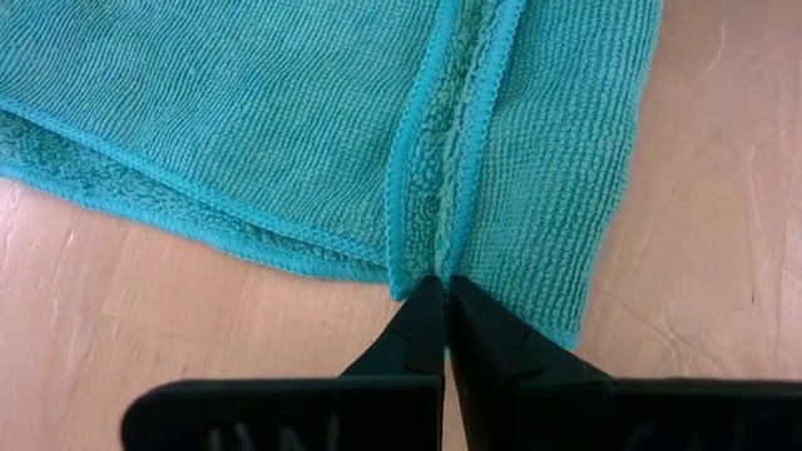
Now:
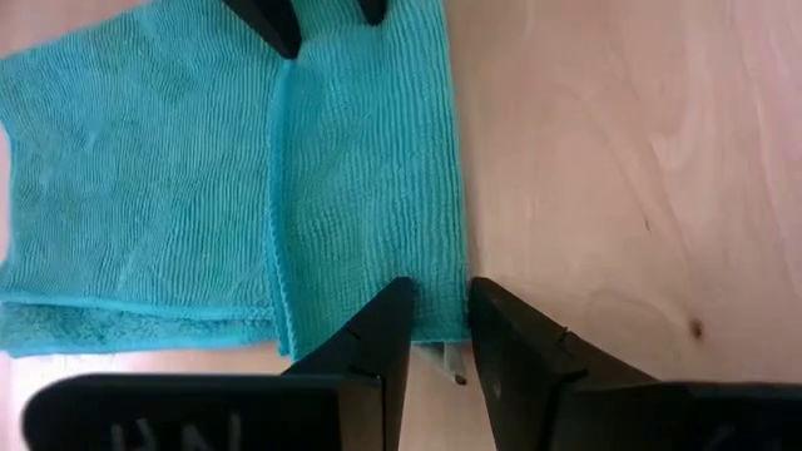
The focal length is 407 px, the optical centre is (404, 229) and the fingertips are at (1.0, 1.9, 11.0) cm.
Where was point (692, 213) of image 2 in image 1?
[796, 303]
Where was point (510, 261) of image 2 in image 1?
[611, 277]
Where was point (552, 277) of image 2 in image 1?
[645, 307]
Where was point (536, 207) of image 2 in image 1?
[654, 237]
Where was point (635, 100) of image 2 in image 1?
[786, 182]
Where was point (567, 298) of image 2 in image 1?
[652, 332]
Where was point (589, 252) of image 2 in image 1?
[689, 299]
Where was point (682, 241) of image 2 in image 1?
[778, 324]
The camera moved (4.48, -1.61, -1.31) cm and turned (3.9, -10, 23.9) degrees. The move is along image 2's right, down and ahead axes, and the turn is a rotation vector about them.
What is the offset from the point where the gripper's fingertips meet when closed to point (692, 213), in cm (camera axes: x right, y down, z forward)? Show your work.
Same point in image 1: (796, 303)
Lens distortion: small
With the camera's turn undone = (796, 303) rotated by (-3.9, 10, -23.9) degrees = (964, 130)
Disparity in x = 964 - 692 = 272 px
Pixels from centre = 964 - 404 = 560 px
Depth = (focal length * move right - pixels from centre * move ahead) / disparity = (407 * 4.48 - 560 * (-1.31)) / 272 = (1823.36 - (-733.6)) / 272 = 2556.96 / 272 = 9.4 cm
Right of the camera = (x - centre x) * depth / focal length = (692 - 404) * 9.4 / 407 = 6.7 cm
Down from the camera = (y - centre y) * depth / focal length = (213 - 229) * 9.4 / 407 = -0.4 cm
Offset = (right, down, depth) - fingertips = (6.7, -0.4, 9.4) - (1.0, 1.9, 11.0) = (5.7, -2.3, -1.6) cm
Is that point where the fingertips would close? no
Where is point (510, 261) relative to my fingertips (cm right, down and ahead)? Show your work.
Same point in image 1: (611, 277)
Lens distortion: small
With the camera's turn undone = (611, 277) rotated by (-3.9, 10, -23.9) degrees = (717, 197)
Disparity in x = 717 - 510 = 207 px
Pixels from centre = 717 - 404 = 313 px
Depth = (focal length * move right - pixels from centre * move ahead) / disparity = (407 * 4.48 - 313 * (-1.31)) / 207 = (1823.36 - (-410.03)) / 207 = 2233.39 / 207 = 10.8 cm
Right of the camera = (x - centre x) * depth / focal length = (510 - 404) * 10.8 / 407 = 2.8 cm
Down from the camera = (y - centre y) * depth / focal length = (261 - 229) * 10.8 / 407 = 0.8 cm
Offset = (right, down, depth) - fingertips = (2.8, 0.8, 10.8) - (1.0, 1.9, 11.0) = (1.8, -1.1, -0.2) cm
Is that point where the fingertips would close? maybe
